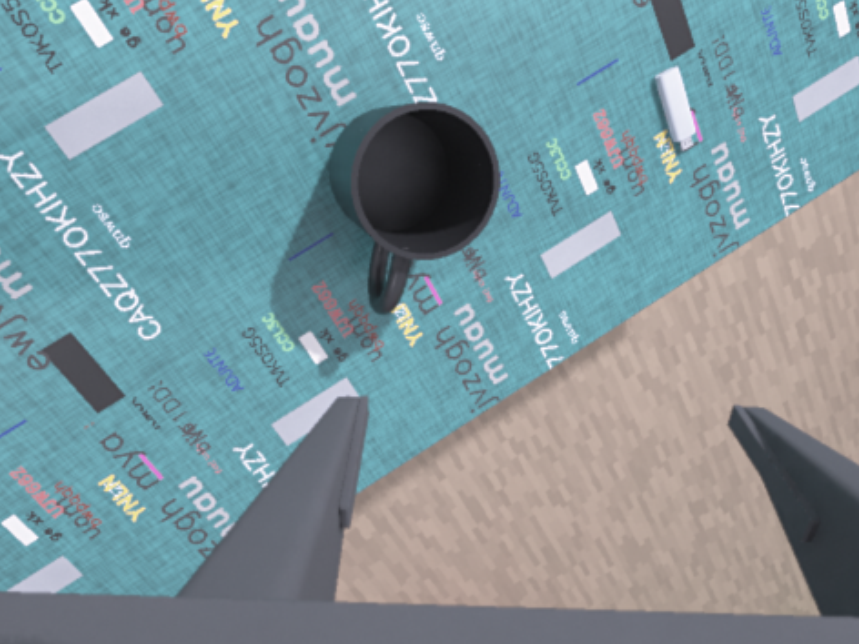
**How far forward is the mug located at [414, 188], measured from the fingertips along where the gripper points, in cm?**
25.4 centimeters.

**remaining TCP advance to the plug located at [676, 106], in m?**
0.305 meters.

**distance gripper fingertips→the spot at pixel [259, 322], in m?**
0.270 meters.

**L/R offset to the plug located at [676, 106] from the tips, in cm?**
Right by 12.1 centimeters.

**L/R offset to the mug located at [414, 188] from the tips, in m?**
Left by 0.037 meters.

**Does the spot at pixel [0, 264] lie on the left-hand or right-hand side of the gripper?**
Left.

